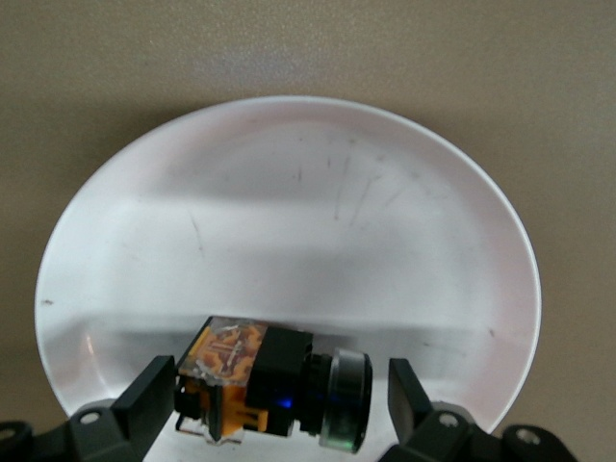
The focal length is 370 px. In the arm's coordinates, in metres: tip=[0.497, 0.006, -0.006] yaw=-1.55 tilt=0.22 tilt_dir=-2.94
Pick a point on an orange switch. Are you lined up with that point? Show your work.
Orange switch: pixel (261, 386)
Spot straight below the gripper: (286, 368)
Error right in the picture ≈ -0.008 m
Error up in the picture ≈ 0.020 m (measured parallel to the ground, though from here the point appears below the landing spot)
Picture right, in the arm's axes = (cos(yaw), sin(yaw)) = (cos(-1.55), sin(-1.55)) = (0.021, -1.000)
Picture up, in the arm's axes = (-sin(yaw), cos(yaw)) = (1.000, 0.021)
Move = error right × picture right + error up × picture up = -0.008 × (0.021, -1.000) + 0.020 × (1.000, 0.021) = (0.020, 0.008) m
New position = tip + move = (0.497, 0.006) + (0.020, 0.008) = (0.517, 0.014) m
Length of the move = √(0.020² + 0.008²) = 0.022 m
Lined up (within 0.02 m)? 0.022 ≥ 0.02, so no
